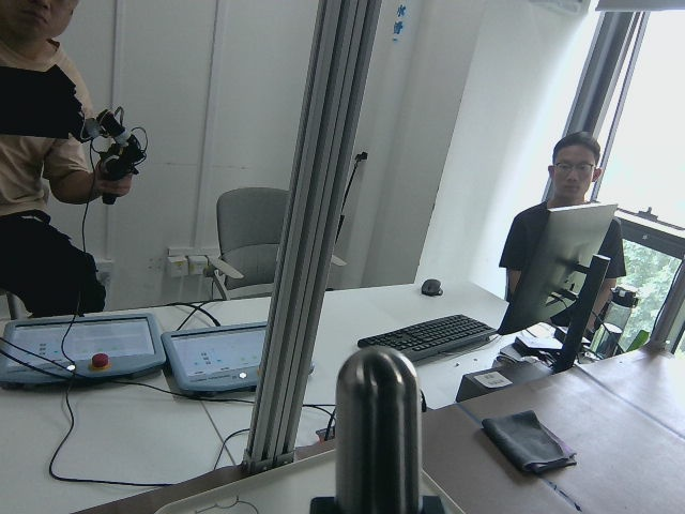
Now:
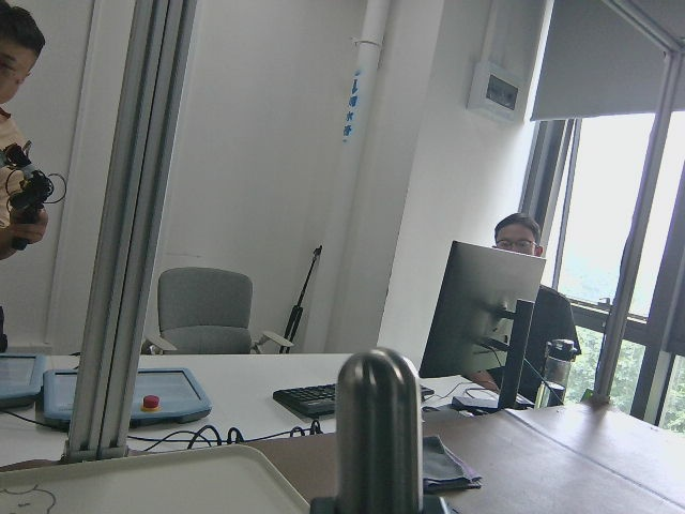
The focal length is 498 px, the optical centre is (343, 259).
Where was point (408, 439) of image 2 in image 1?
on the gripper
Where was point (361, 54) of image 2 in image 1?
hidden
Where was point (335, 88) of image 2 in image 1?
hidden
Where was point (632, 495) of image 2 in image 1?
out of view
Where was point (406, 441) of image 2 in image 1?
on the gripper
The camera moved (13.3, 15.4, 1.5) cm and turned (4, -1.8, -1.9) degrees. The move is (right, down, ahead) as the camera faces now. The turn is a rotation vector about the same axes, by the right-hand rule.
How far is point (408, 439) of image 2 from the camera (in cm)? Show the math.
Match in image 1: it moves with the camera, so can't triangulate
Depth by eye ≈ 11.1 cm
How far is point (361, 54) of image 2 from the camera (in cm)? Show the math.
Match in image 1: hidden, so can't triangulate
Depth by eye ≈ 262.4 cm
